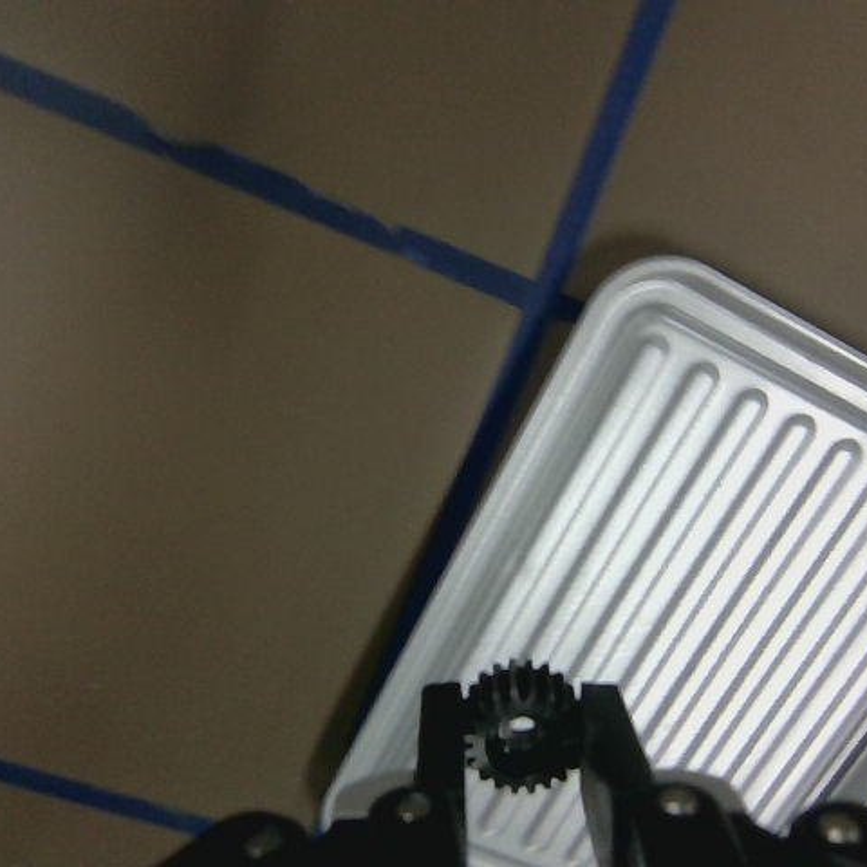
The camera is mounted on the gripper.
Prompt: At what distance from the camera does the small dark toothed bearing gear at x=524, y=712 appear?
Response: 14.5cm

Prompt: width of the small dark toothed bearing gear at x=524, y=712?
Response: 1.8cm

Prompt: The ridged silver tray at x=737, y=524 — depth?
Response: 29.7cm

